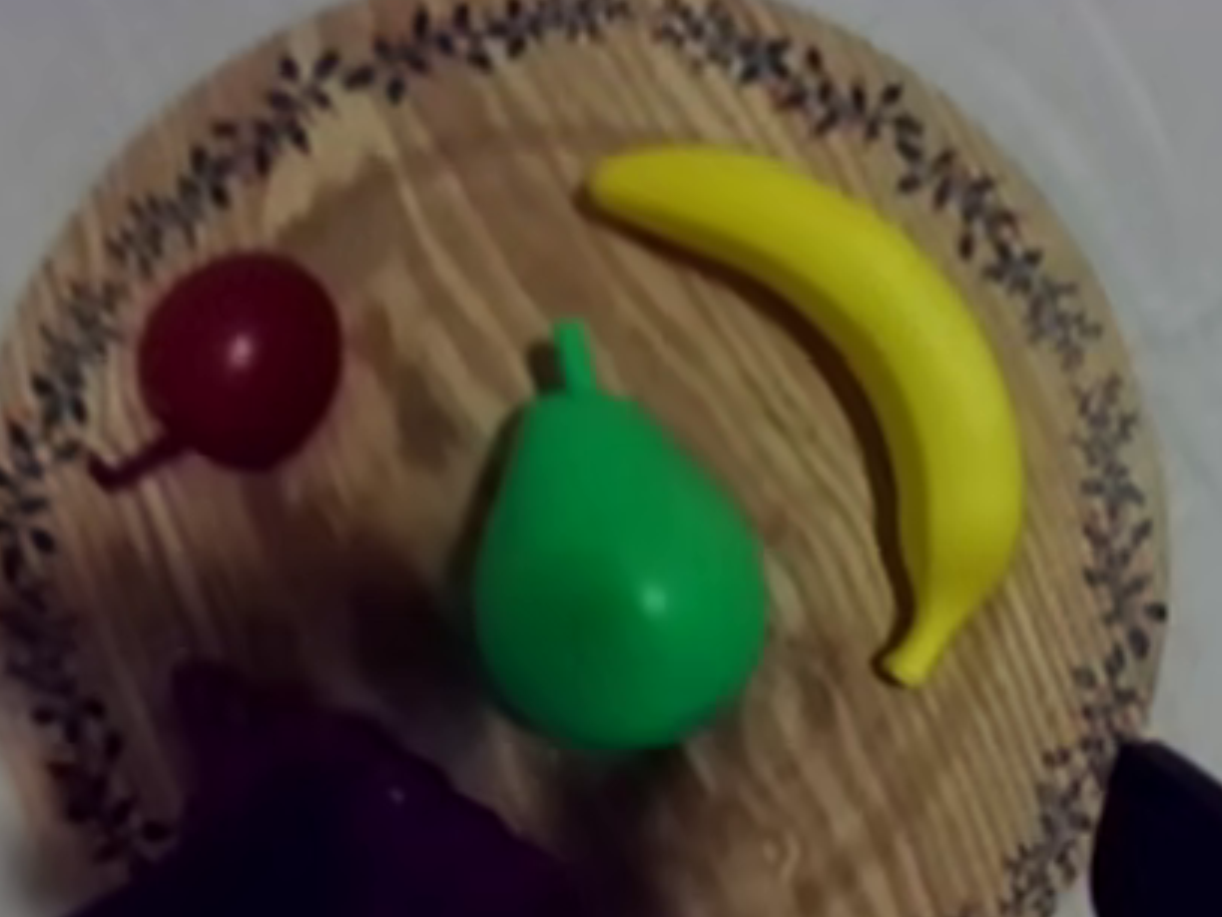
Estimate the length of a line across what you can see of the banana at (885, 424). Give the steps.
Actual size ≈ 13.3 cm
Opposite edges: (715, 147), (990, 594)
Apparent size = √((990 - 715)² + (594 - 147)²) = 525 px
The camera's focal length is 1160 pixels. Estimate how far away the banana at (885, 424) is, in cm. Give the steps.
Depth = focal length · actual size / apparent size = 1160 · 13.3 / 525 = 29.4 cm
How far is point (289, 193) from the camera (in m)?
0.281
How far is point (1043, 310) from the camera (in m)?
0.318
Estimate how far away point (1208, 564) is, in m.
0.338
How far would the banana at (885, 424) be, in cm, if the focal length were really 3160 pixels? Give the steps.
Depth = focal length · actual size / apparent size = 3160 · 13.3 / 525 = 80.1 cm
